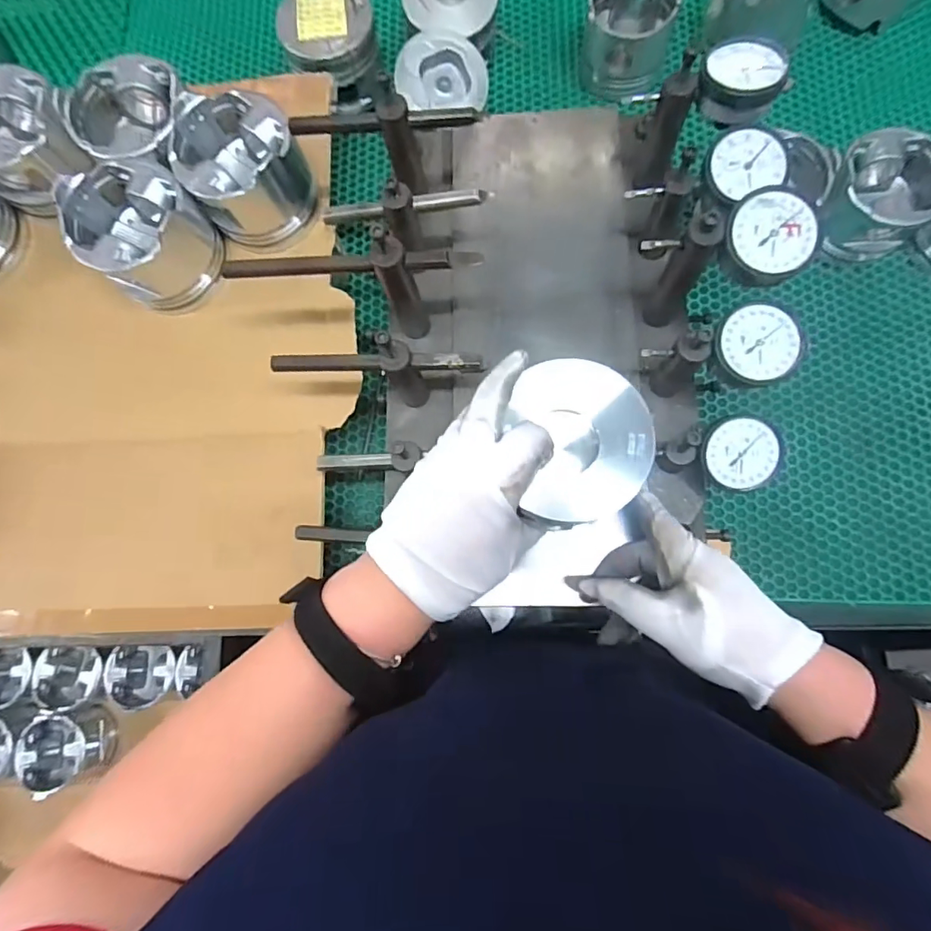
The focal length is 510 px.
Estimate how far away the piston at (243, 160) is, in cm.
45.2
